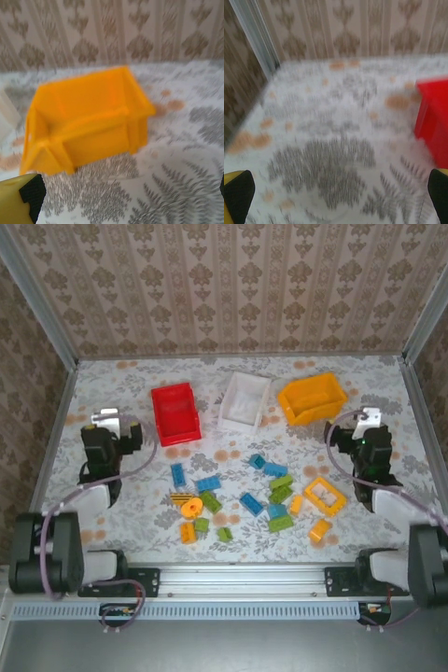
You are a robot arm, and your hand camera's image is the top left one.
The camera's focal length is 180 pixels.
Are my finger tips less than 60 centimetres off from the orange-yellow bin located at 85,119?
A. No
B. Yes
B

